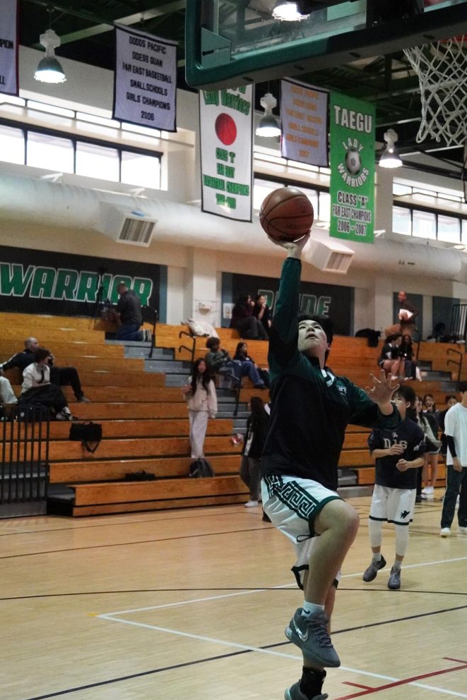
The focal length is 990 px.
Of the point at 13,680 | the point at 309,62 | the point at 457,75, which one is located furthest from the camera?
the point at 457,75

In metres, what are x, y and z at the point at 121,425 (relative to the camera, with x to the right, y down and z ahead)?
(-1.71, 1.15, 15.01)

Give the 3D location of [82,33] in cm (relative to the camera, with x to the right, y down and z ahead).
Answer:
(-283, -594, 1844)

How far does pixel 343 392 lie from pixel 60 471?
9.32 metres

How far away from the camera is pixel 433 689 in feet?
17.5

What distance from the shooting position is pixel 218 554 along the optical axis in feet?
33.4

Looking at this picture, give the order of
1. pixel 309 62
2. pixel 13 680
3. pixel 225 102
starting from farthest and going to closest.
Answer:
1. pixel 225 102
2. pixel 13 680
3. pixel 309 62

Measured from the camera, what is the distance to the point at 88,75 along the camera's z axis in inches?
792

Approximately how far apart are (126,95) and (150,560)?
25.9ft

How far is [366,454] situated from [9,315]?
22.9ft

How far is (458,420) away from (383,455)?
281 centimetres

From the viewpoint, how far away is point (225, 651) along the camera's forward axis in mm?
6124

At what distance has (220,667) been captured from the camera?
18.9 feet

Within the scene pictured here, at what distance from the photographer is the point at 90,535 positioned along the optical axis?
11.5 metres

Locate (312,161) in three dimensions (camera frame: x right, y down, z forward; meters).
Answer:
(1.36, -3.23, 16.84)

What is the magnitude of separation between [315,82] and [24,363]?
1202 cm

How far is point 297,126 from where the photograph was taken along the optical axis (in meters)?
16.6

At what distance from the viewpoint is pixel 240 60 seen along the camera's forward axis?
4895 mm

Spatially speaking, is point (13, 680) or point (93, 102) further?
point (93, 102)

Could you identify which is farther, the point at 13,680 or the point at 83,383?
the point at 83,383

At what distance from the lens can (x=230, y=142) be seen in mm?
14416

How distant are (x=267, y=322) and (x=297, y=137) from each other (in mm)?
6304

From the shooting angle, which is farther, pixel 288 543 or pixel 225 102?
pixel 225 102
